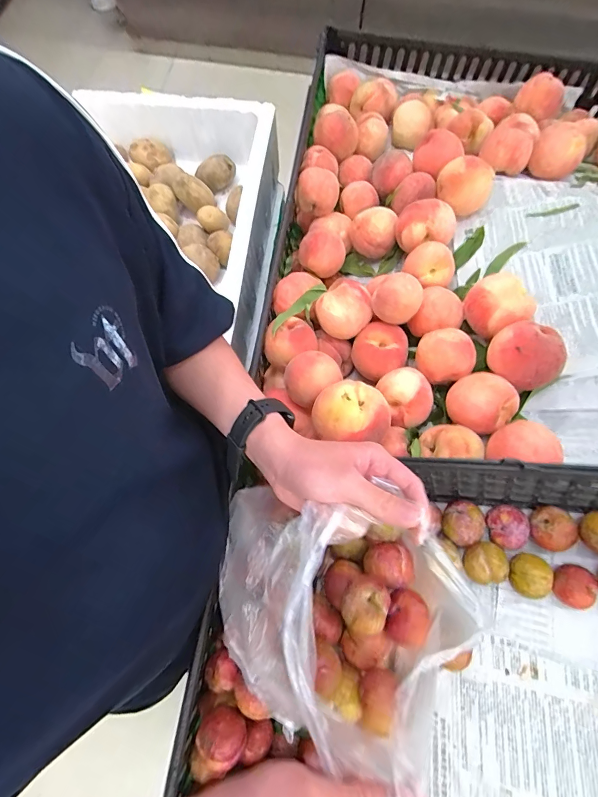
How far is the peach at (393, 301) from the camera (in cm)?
47.2
